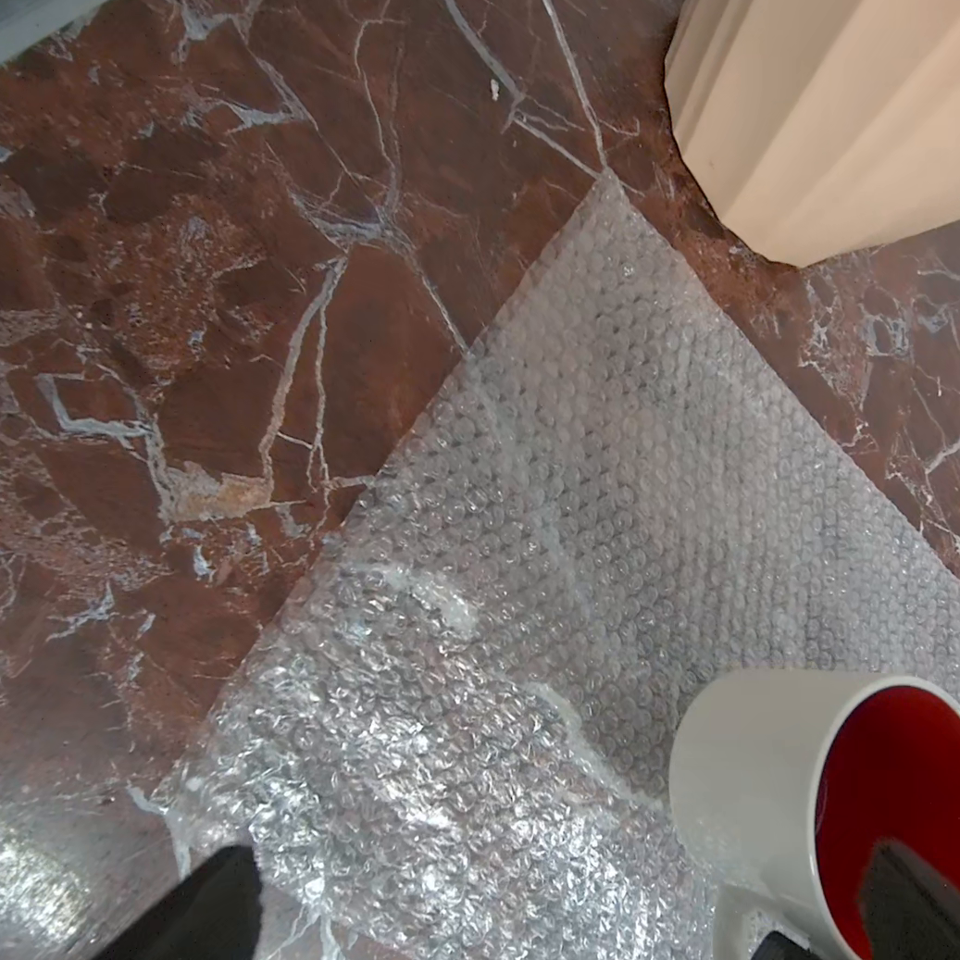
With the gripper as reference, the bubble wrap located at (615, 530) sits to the right.
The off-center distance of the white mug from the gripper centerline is 2.7 in to the right.
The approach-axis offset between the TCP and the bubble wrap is 7.7 in.
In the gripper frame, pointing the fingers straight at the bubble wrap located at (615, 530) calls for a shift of 1.1 in to the right and 1.8 in down.
